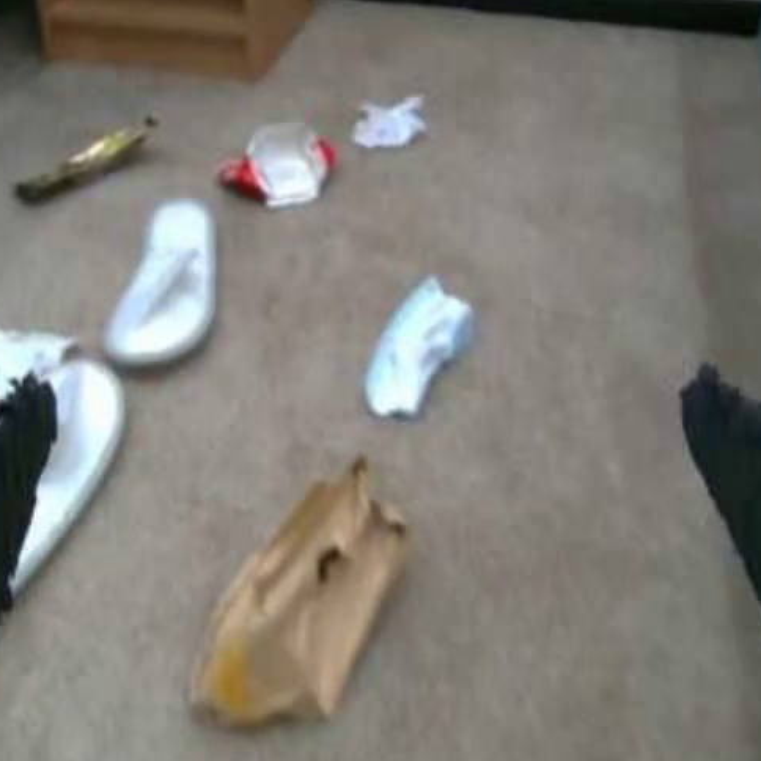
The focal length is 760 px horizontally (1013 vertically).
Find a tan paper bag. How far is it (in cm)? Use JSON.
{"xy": [302, 596], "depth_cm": 51.9}
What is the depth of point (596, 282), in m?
0.85
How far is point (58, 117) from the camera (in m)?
1.19
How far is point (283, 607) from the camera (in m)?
0.50
